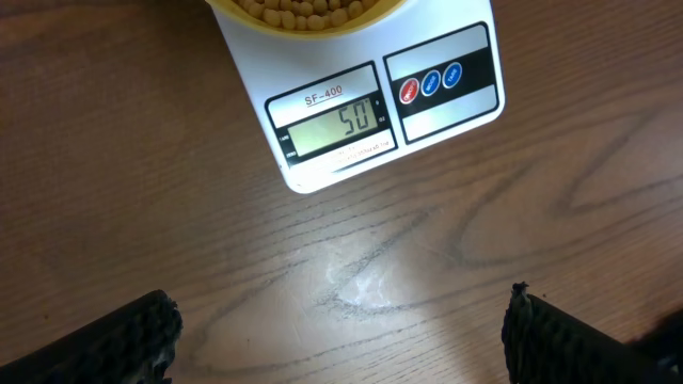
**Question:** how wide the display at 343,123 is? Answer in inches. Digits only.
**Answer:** 0.7

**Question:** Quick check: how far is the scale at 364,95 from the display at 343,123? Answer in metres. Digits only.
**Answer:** 0.020

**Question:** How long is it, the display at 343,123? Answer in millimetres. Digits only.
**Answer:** 52

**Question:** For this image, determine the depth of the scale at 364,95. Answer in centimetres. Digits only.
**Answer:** 20.4

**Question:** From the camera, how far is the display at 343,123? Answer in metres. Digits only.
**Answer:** 0.207

